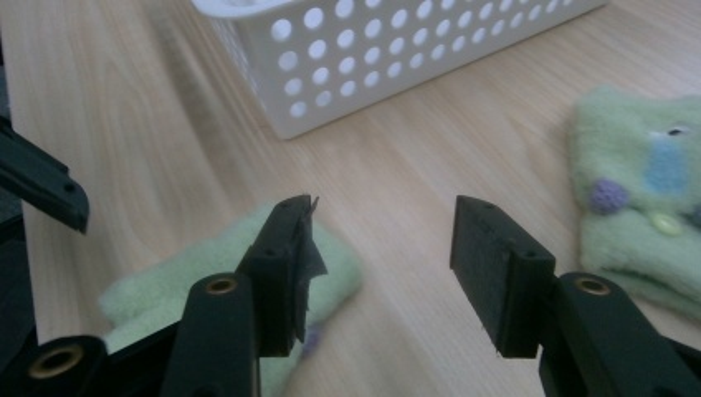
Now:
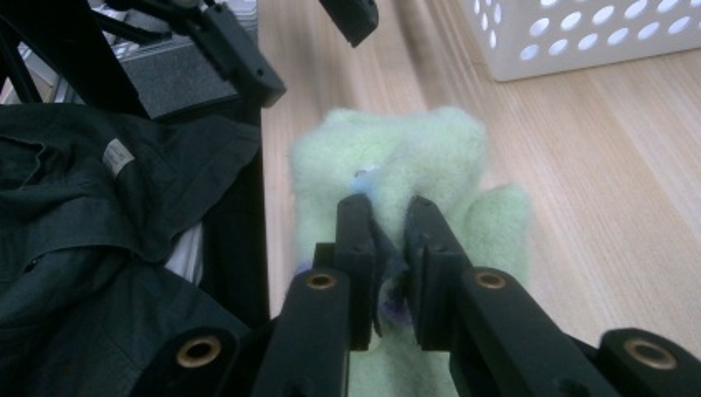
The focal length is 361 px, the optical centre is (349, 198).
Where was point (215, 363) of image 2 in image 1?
on the gripper
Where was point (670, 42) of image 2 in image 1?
[418, 74]
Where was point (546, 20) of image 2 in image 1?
[296, 80]
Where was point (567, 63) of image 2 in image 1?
[341, 109]
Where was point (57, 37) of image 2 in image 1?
out of view
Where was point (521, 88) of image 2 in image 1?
[309, 141]
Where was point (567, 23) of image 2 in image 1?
[319, 79]
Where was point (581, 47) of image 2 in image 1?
[344, 94]
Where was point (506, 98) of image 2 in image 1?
[297, 154]
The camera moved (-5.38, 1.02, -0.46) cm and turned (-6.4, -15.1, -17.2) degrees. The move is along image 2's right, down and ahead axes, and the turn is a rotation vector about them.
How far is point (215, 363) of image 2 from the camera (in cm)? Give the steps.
Match in image 1: it moves with the camera, so can't triangulate
Depth ≈ 5.3 cm
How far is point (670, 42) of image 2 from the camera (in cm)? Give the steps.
Match in image 1: (418, 74)
Lens distortion: small
Without the rotation = (418, 74) rotated by (6.4, 15.1, 17.2) degrees = (576, 57)
Disparity in x = 576 − 670 = -94 px
Pixels from centre = 576 − 349 = 227 px
Depth = (focal length × move right − pixels from centre × move ahead) ÷ disparity = (361 × (-5.38) − 227 × (-0.46)) ÷ (-94) = (-1942.18 − (-104.42)) ÷ (-94) = -1837.76 ÷ (-94) = 19.6 cm
